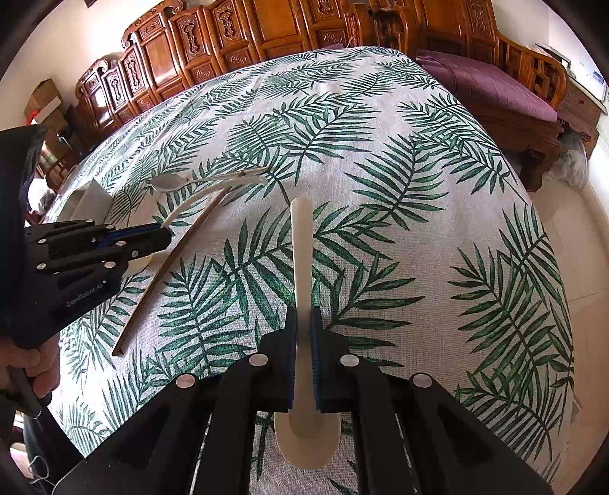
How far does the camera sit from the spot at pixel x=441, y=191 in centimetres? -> approximately 15.1 cm
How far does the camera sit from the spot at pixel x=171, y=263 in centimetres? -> approximately 17.4 cm
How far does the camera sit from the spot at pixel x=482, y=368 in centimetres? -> approximately 9.1 cm
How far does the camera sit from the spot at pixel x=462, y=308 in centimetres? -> approximately 11.1 cm
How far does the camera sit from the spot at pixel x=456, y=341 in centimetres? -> approximately 10.4 cm
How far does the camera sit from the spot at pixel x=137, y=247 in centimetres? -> approximately 13.4 cm
